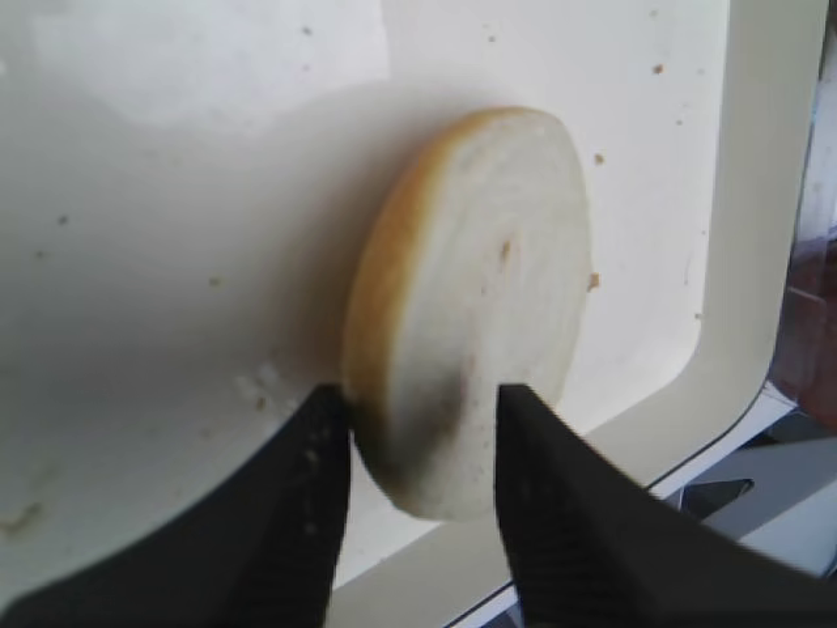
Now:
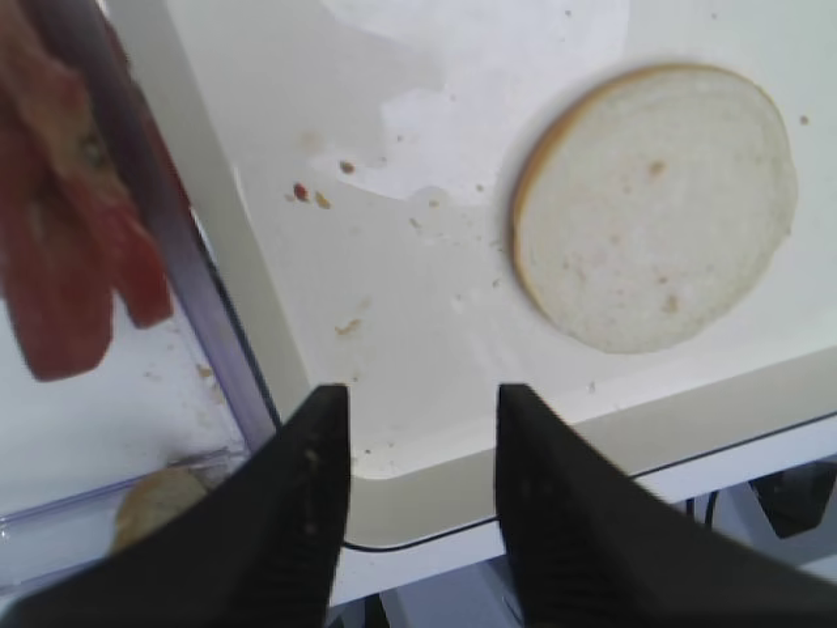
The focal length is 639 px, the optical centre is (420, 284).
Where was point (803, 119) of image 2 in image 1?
[598, 158]
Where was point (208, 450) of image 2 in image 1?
out of view
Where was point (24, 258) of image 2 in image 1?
out of view
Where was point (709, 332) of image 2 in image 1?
hidden
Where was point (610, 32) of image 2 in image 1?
[370, 49]
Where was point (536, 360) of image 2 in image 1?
hidden
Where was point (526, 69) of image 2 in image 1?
[259, 100]
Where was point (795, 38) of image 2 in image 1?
[583, 63]
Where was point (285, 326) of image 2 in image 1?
out of view
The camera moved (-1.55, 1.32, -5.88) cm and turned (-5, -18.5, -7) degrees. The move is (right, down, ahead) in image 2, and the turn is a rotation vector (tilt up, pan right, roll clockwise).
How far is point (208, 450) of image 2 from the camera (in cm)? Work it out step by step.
Match in image 1: out of view, so can't triangulate
Depth by eye ≈ 22.8 cm
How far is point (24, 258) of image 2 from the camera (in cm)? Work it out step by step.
Match in image 1: out of view, so can't triangulate
Depth by eye ≈ 13.2 cm
